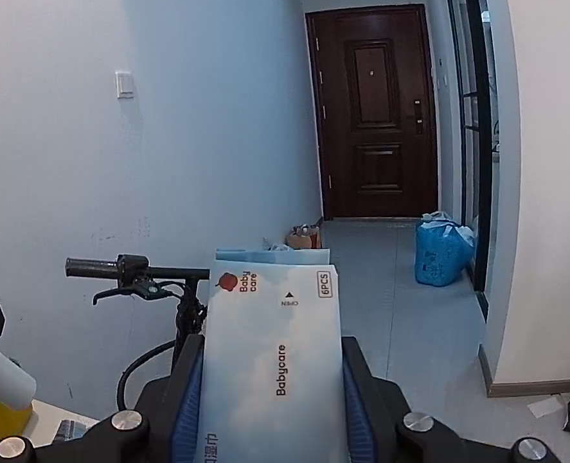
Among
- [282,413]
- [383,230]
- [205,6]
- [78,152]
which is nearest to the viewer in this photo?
[282,413]

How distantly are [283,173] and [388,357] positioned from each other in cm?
156.4

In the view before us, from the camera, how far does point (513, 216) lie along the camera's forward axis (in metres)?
1.236

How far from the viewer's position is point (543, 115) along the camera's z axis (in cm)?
104.9

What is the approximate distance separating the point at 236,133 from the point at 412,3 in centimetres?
257.1

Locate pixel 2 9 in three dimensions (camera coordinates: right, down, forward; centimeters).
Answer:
(-67.6, -55.3, 66.3)

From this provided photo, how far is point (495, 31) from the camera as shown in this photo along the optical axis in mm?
1184

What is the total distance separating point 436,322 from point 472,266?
2.125 ft

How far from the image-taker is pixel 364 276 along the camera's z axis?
2.693 metres

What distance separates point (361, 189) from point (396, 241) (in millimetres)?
832

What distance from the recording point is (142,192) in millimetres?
1288

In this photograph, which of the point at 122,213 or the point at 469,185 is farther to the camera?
the point at 469,185

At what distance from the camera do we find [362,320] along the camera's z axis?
212.7 centimetres

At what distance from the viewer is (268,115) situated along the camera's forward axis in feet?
8.301

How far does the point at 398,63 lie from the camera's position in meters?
3.497

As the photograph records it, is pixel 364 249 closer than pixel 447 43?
No

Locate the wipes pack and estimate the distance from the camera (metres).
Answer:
(272,381), 0.106 metres

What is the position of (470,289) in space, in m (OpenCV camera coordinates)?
(1.188, 0.359, 2.312)
